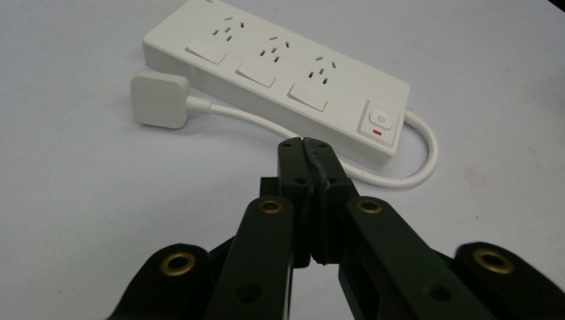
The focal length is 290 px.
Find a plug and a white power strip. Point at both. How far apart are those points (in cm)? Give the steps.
Plug: pixel (163, 103), depth ~ 19.7 cm
White power strip: pixel (289, 80), depth ~ 22.8 cm
Difference in the image plane ~ 9.0 cm
Depth difference = 22.8 - 19.7 = 3.1 cm
Distance = sqrt(difference in the image plane**2 + depth difference**2) = sqrt(9.0**2 + 3.1**2) = 9.5 cm
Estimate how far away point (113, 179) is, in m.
0.185
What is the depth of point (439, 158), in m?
0.248
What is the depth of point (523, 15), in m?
0.428
